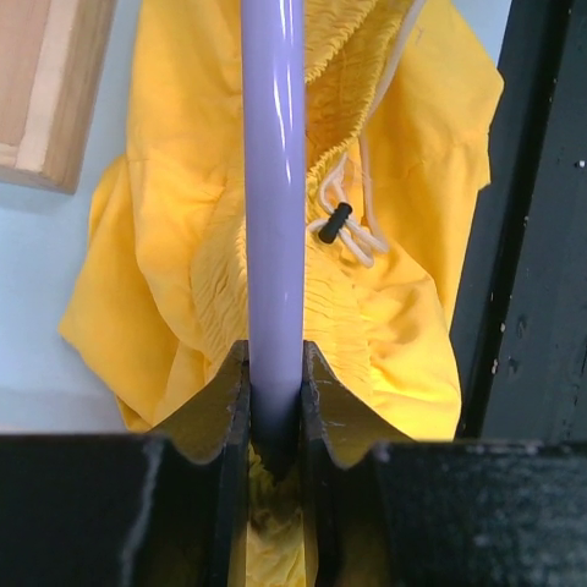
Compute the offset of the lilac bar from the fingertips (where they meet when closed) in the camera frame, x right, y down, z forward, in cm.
[0.0, -6.8, -6.2]
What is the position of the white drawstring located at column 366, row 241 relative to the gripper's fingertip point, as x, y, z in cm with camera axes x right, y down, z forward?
[4.7, -4.8, 11.5]
